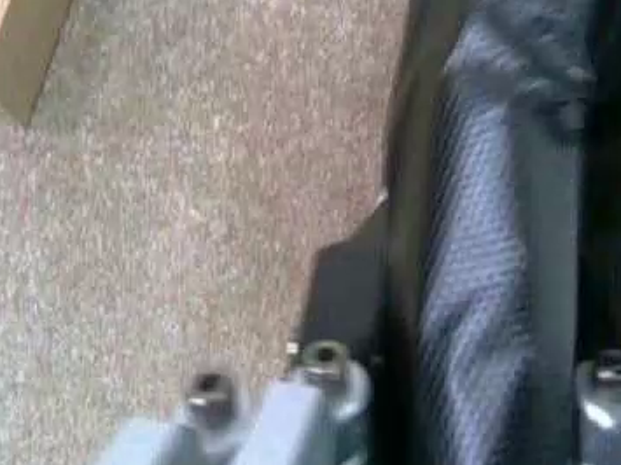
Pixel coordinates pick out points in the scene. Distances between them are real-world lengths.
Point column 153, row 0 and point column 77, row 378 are 171 millimetres apart.
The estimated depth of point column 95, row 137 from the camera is 346 millimetres.
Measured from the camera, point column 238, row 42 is 366 millimetres away.
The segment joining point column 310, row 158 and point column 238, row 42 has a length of 70 millimetres.
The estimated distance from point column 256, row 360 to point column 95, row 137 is 133 millimetres.
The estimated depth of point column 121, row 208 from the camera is 343 millimetres.
